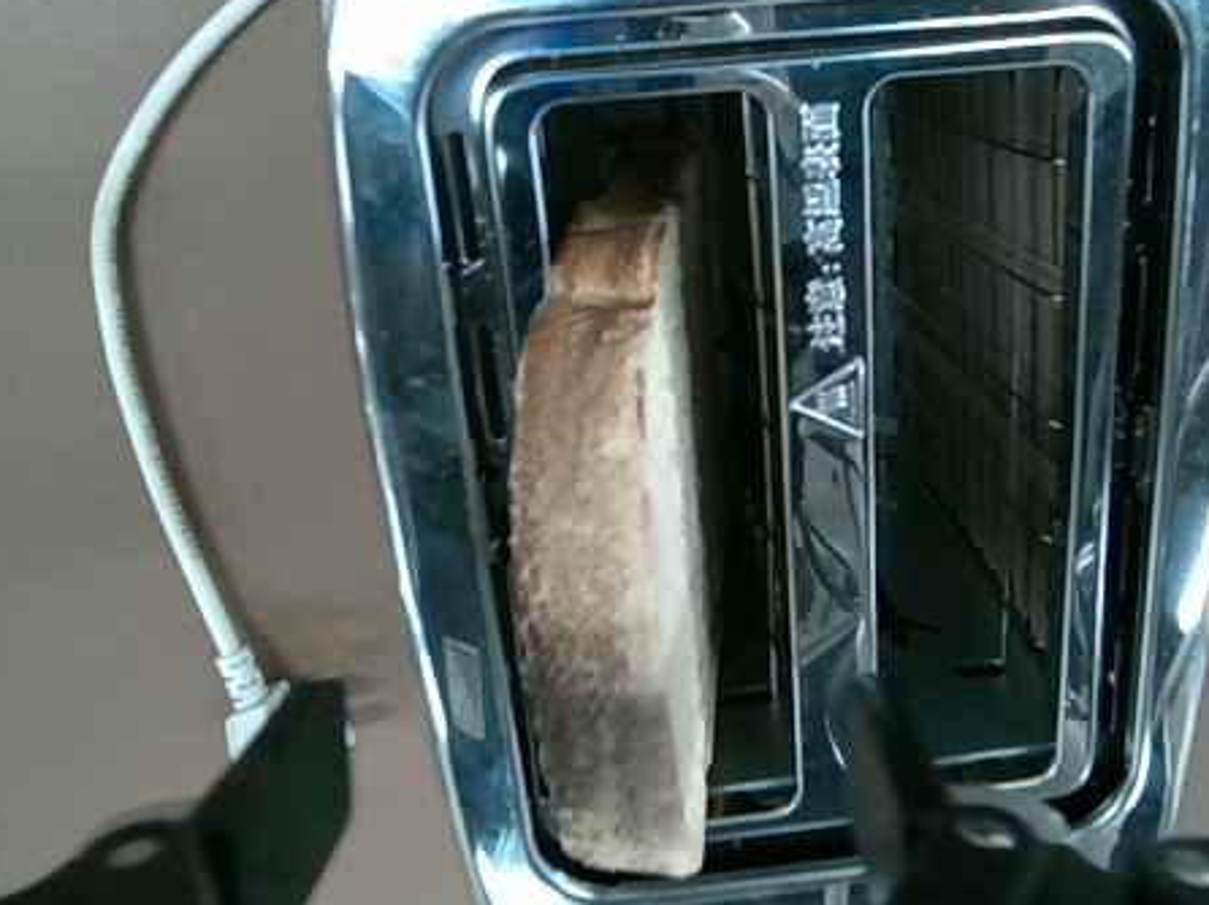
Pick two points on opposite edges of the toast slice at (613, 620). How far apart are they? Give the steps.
Real size ~ 11.7 cm
Edges: (613, 161), (613, 873)
Size in the image = 873 - 161 = 712 px
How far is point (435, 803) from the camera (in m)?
0.414
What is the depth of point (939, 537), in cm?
24.4
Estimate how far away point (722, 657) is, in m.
0.202
